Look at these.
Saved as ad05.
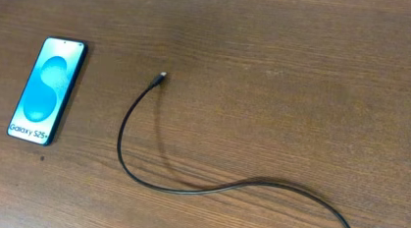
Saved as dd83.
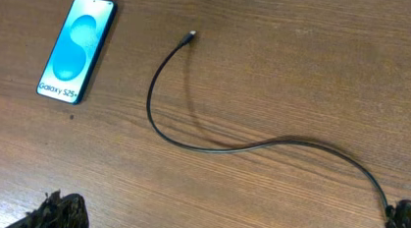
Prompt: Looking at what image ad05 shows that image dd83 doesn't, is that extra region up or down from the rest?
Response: up

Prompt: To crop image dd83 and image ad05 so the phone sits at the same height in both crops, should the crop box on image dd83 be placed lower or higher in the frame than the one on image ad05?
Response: higher

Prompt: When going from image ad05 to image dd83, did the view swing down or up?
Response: down

